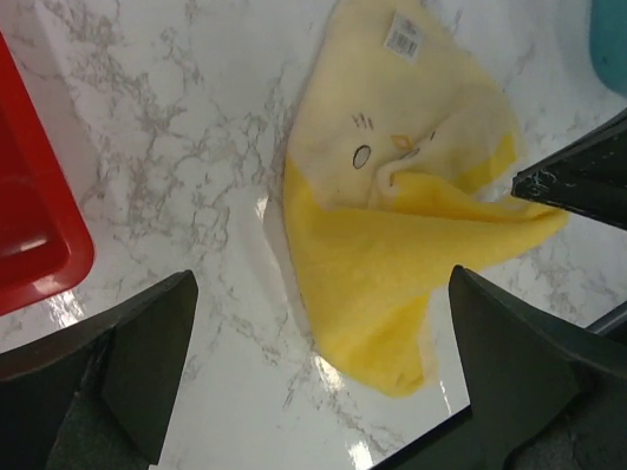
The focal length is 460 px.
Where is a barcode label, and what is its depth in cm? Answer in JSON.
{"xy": [404, 40], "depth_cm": 39.9}
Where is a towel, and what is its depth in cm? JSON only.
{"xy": [404, 132], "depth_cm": 40.2}
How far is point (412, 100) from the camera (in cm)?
40.5
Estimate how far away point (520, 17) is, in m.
0.45
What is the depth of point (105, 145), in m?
0.31
